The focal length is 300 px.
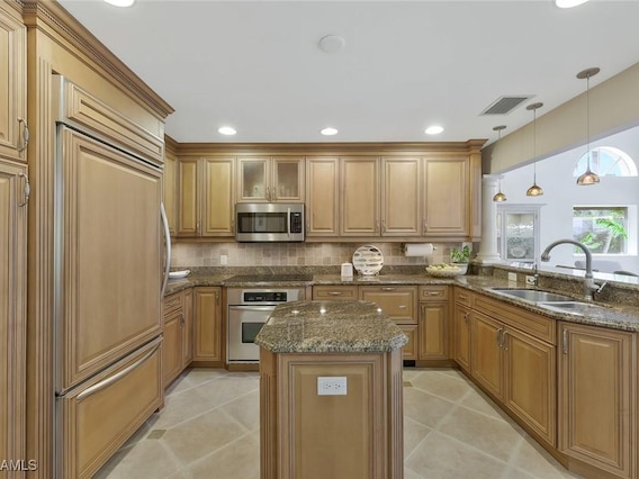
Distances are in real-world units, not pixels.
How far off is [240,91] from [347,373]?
6.92 ft

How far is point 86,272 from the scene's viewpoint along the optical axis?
158 centimetres

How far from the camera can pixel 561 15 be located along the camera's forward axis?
151cm

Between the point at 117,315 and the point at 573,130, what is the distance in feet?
12.1

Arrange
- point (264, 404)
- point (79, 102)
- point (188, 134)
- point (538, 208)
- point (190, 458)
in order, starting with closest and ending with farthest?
1. point (264, 404)
2. point (79, 102)
3. point (190, 458)
4. point (188, 134)
5. point (538, 208)

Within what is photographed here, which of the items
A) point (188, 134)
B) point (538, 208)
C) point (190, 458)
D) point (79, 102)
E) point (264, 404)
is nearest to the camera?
point (264, 404)

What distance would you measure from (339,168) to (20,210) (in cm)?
285

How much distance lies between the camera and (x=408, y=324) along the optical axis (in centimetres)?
323

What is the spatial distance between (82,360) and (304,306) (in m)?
1.22

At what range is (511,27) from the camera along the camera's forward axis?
5.22 ft

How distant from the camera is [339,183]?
3568mm

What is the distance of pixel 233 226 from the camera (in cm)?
356

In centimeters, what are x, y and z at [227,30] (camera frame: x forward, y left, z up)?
(162, 50, 114)

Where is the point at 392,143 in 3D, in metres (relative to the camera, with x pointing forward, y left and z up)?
(3.55, -0.87, 1.15)

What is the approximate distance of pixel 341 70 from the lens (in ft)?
6.48

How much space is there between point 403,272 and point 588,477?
238 centimetres

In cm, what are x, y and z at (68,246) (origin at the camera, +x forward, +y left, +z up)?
(147, 125, -4)

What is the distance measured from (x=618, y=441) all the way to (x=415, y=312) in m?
1.75

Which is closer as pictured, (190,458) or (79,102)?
(79,102)

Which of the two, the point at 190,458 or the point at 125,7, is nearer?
the point at 125,7

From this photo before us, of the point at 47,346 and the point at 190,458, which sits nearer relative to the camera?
the point at 47,346

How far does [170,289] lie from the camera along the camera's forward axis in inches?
105

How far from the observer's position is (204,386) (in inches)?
112
